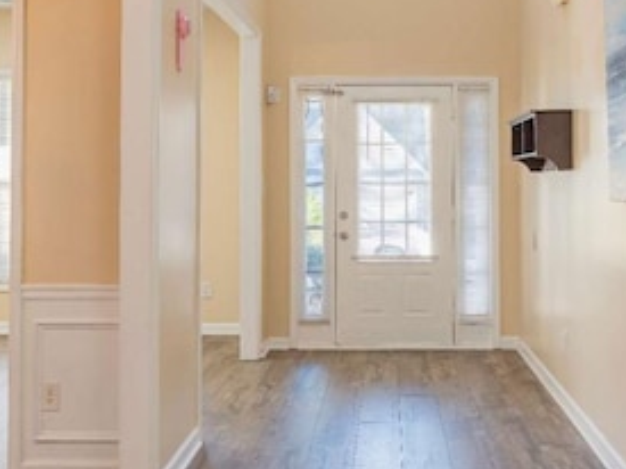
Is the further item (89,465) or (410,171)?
(410,171)

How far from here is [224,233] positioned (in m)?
6.98

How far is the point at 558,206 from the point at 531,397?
114 centimetres

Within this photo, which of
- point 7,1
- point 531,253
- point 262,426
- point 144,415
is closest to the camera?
point 144,415

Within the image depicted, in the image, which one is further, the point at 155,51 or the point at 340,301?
the point at 340,301

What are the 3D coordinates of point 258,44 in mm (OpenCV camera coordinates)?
(-388, -1409, 6027)

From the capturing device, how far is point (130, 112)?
10.2ft

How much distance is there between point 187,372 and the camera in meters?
3.62

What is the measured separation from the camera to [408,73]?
623cm

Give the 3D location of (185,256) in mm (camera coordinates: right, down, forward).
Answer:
(-545, 94, 3589)

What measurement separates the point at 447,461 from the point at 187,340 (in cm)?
127

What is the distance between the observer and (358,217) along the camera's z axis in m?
6.32

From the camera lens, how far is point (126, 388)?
3.11 meters

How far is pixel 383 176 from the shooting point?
6.31 meters

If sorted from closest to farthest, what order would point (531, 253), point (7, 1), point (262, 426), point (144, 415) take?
point (144, 415) < point (262, 426) < point (531, 253) < point (7, 1)

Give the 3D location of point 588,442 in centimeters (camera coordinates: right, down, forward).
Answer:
(130, 98, 365)

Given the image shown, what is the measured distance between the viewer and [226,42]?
22.7ft

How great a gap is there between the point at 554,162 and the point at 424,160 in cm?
220

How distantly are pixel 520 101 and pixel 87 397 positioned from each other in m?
3.91

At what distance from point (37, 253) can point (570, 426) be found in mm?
2651

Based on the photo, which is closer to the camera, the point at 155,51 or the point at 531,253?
the point at 155,51

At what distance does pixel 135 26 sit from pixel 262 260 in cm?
329

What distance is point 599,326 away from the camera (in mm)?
3502
